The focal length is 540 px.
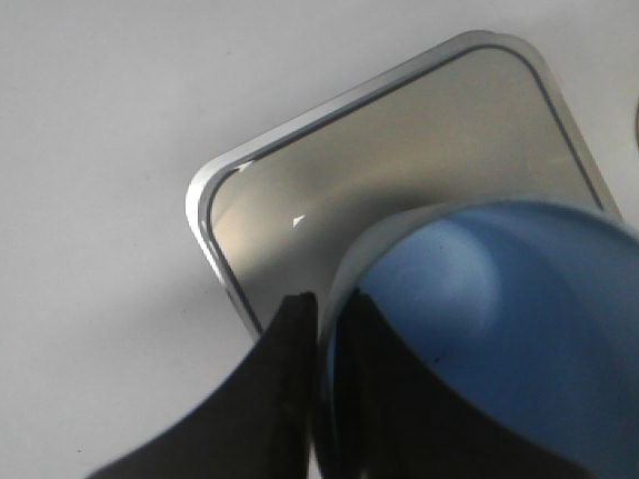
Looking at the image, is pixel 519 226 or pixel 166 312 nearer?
pixel 519 226

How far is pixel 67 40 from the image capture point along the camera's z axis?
8.40 inches

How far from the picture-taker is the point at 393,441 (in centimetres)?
6.7

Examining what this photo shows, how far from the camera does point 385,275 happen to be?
196 millimetres

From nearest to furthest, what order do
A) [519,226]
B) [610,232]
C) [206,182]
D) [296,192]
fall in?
[610,232], [519,226], [296,192], [206,182]

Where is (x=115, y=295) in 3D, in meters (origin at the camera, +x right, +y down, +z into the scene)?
(-0.081, 0.022, 0.221)

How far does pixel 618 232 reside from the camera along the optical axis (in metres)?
0.138

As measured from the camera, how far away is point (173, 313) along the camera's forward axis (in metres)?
0.224

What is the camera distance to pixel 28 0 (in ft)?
0.693

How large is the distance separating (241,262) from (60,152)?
0.091 metres

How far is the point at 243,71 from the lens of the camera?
221 mm

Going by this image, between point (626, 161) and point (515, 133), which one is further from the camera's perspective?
point (626, 161)

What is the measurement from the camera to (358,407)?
8.4cm

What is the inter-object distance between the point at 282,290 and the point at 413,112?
78 millimetres

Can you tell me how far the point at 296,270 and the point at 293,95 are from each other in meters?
0.077

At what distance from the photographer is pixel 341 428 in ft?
0.331

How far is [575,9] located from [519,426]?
180 mm

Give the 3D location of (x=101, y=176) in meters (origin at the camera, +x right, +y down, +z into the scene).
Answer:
(-0.087, -0.025, 0.218)

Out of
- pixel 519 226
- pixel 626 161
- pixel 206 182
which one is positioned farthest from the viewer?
pixel 626 161

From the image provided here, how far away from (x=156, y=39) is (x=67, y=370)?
0.446ft

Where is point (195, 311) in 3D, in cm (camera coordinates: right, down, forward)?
(-5.1, 2.9, 22.5)

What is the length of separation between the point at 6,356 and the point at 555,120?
228mm

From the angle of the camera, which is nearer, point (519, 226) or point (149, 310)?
point (519, 226)
